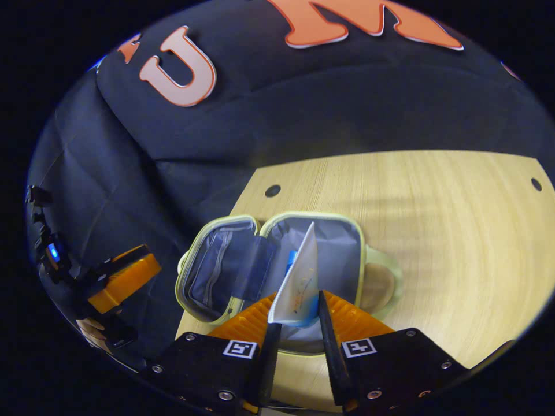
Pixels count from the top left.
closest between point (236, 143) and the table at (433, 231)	the table at (433, 231)
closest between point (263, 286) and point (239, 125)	point (263, 286)
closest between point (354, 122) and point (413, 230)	point (413, 230)
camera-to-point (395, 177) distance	40.9 centimetres
